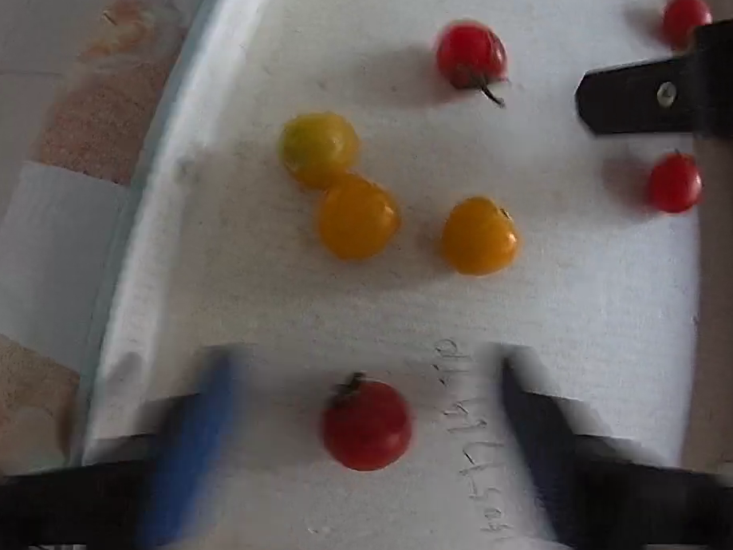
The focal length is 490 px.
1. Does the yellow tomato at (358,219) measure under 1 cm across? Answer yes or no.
No
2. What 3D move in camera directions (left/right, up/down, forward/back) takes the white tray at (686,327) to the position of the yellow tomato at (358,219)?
10.8 cm to the left / 3.5 cm up / 1.0 cm back
